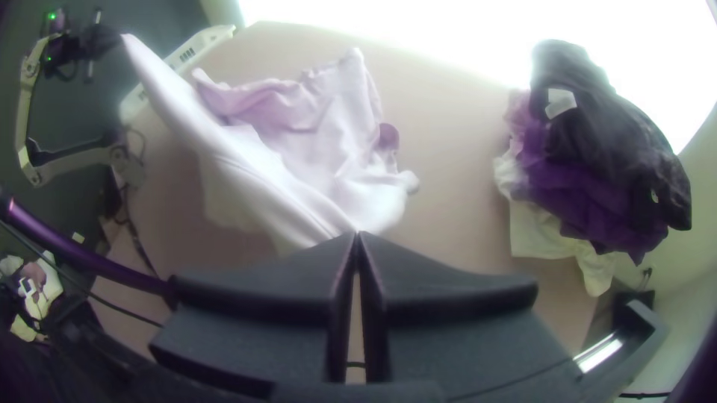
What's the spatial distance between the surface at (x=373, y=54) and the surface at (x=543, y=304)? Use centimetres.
61.9 centimetres

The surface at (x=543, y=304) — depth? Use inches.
10.2 inches

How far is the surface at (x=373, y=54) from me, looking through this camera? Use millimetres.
581 millimetres

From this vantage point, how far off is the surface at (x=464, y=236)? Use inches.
13.2 inches

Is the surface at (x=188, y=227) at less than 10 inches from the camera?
no

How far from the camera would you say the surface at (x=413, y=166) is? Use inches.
15.9 inches

